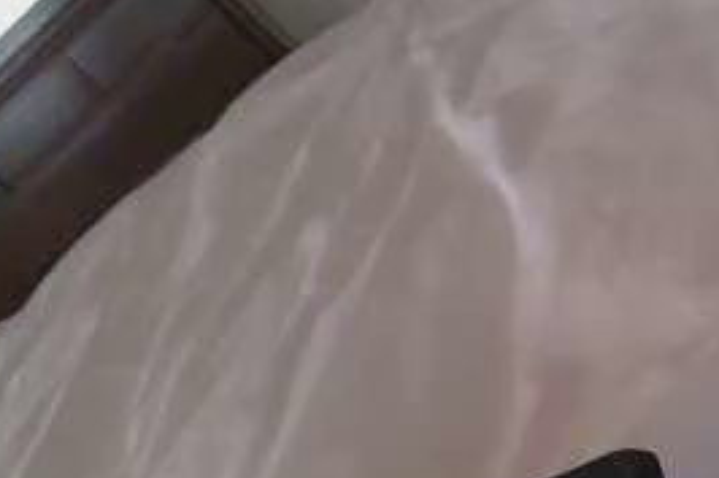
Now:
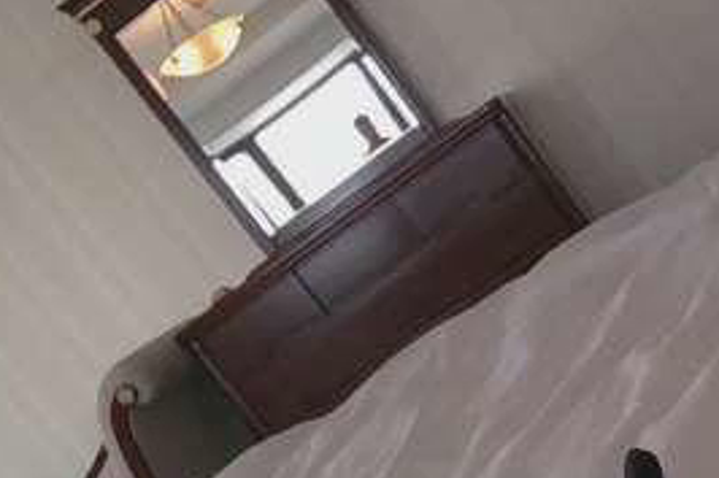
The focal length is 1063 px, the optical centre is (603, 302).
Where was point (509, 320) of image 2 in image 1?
[194, 187]
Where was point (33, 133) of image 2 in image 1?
out of view
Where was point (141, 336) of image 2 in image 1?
out of view
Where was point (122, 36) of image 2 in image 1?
out of view
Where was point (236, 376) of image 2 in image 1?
out of view
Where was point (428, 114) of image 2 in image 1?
out of view
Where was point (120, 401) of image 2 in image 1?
out of view
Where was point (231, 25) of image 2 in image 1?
out of view
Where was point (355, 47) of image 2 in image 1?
out of view
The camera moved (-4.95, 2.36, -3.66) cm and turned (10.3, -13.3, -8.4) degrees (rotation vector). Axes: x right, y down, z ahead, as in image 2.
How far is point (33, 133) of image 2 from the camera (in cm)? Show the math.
In image 1: out of view, so can't triangulate
Estimated depth: about 328.9 cm
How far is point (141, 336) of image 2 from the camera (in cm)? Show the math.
In image 1: out of view, so can't triangulate
Estimated depth: about 342.2 cm
